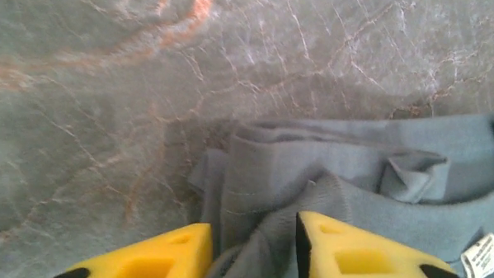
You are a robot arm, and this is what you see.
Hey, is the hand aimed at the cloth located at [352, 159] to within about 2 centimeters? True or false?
false

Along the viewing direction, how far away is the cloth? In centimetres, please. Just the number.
13.6

